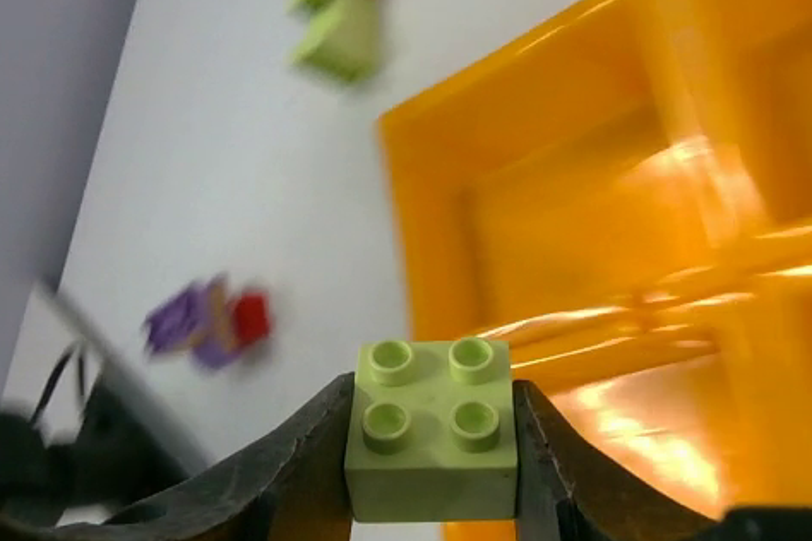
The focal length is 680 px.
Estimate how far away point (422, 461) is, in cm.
12.0
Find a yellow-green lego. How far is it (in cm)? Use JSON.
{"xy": [430, 457], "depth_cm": 12.0}
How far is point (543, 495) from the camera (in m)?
0.084
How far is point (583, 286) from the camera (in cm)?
32.0
